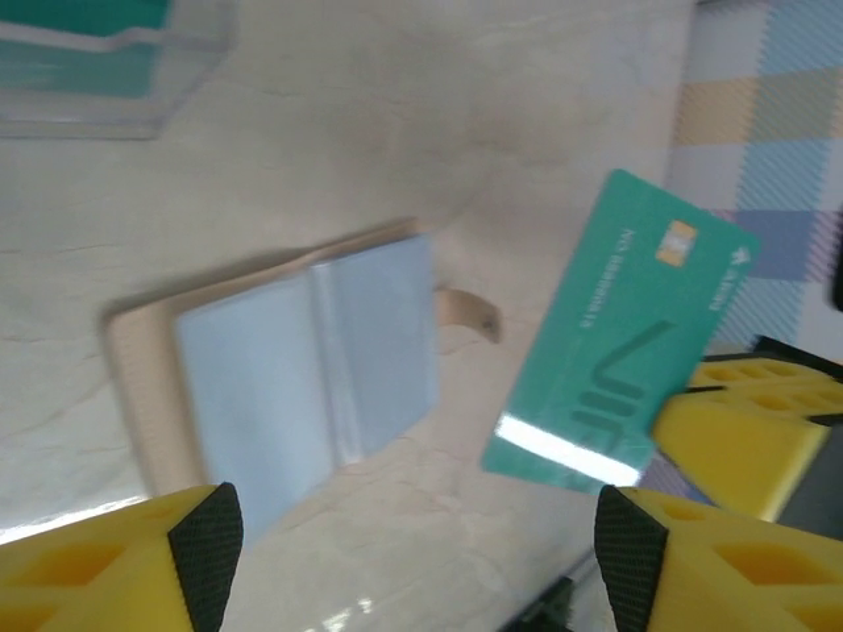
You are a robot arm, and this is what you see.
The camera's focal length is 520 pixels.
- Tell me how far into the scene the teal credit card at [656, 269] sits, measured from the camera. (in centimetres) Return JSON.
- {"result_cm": 13.5}
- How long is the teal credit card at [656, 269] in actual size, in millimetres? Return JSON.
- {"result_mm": 85}
